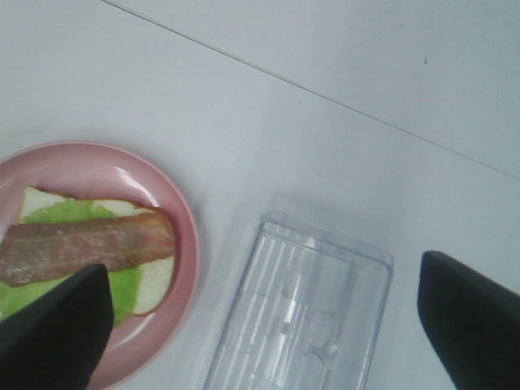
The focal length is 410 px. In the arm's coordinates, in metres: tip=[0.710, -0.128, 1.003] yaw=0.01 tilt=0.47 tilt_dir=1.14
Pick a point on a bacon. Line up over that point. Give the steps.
Bacon: pixel (38, 252)
Where the gripper would land: (193, 232)
Offset right in the image ~ -0.121 m
Offset up in the image ~ -0.015 m
Image right, in the arm's axes = (cos(yaw), sin(yaw)) = (cos(0.01), sin(0.01)) = (1.000, 0.010)
Image up, in the arm's axes = (-sin(yaw), cos(yaw)) = (-0.010, 1.000)
Move = offset right * image right + offset up * image up = -0.121 * (1.000, 0.010) + (-0.015) * (-0.010, 1.000) = (-0.121, -0.016) m
Goal = tip + move = (0.710, -0.128) + (-0.121, -0.016) = (0.589, -0.144) m
Length of the move = sqrt((-0.121)**2 + (-0.016)**2) = 0.122 m
Lined up before moving (within 0.02 m)? 0.122 >= 0.02, so no
